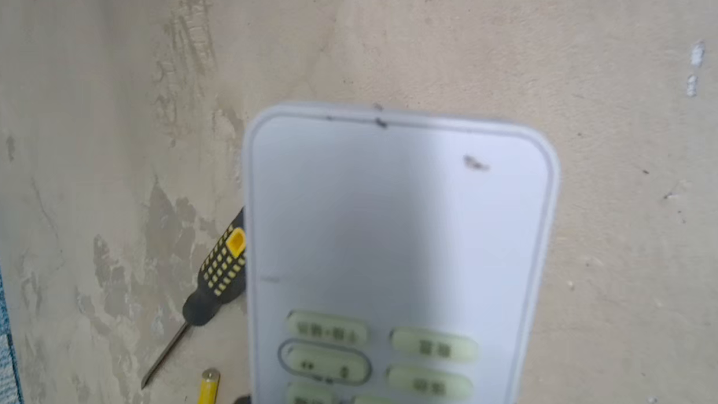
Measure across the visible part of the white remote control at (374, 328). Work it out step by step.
Real size ≈ 5.3 cm
Endpoints: (250, 328), (530, 328)
Apparent size = 530 - 250 = 280 px
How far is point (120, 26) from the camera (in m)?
0.275
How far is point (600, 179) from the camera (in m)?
0.145
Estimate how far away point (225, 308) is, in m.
0.245
